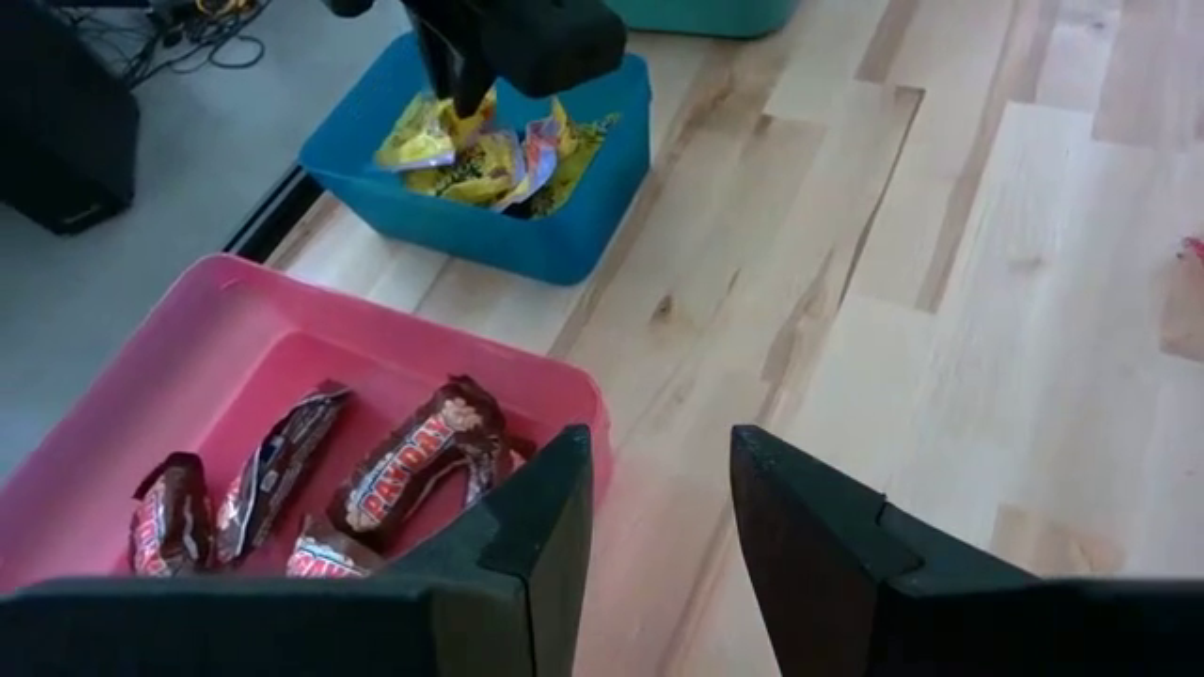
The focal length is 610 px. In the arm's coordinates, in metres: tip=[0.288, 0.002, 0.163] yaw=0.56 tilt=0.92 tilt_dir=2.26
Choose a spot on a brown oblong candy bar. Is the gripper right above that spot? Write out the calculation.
Brown oblong candy bar: at (448, 433)
Where the gripper would land: (703, 605)
Offset right in the picture ≈ -0.111 m
Offset up in the picture ≈ 0.075 m
Picture right, in the arm's axes = (cos(yaw), sin(yaw)) = (cos(0.56), sin(0.56)) = (0.847, 0.531)
Picture up, in the arm's axes = (-sin(yaw), cos(yaw)) = (-0.531, 0.847)
Move = offset right × picture right + offset up × picture up = -0.111 × (0.847, 0.531) + 0.075 × (-0.531, 0.847) = (-0.134, 0.005) m
Goal = tip + move = (0.288, 0.002) + (-0.134, 0.005) = (0.154, 0.007) m
Distance to move = √((-0.134)² + 0.005²) = 0.134 m
Lined up (within 0.02 m)? 0.134 ≥ 0.02, so no
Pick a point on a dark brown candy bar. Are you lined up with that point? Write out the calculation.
Dark brown candy bar: at (174, 516)
Where the gripper would land: (703, 605)
Offset right in the picture ≈ -0.255 m
Offset up in the picture ≈ 0.044 m
Picture right, in the arm's axes = (cos(yaw), sin(yaw)) = (cos(0.56), sin(0.56)) = (0.847, 0.531)
Picture up, in the arm's axes = (-sin(yaw), cos(yaw)) = (-0.531, 0.847)
Move = offset right × picture right + offset up × picture up = -0.255 × (0.847, 0.531) + 0.044 × (-0.531, 0.847) = (-0.239, -0.098) m
Goal = tip + move = (0.288, 0.002) + (-0.239, -0.098) = (0.049, -0.096) m
Distance to move = √((-0.239)² + (-0.098)²) = 0.258 m
Lined up (within 0.02 m)? 0.258 ≥ 0.02, so no
